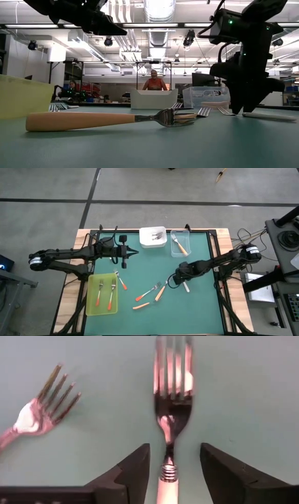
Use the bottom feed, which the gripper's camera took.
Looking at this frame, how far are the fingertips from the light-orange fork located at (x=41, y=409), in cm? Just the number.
10.7
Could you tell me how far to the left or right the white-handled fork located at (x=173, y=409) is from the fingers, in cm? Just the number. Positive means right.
-0.4
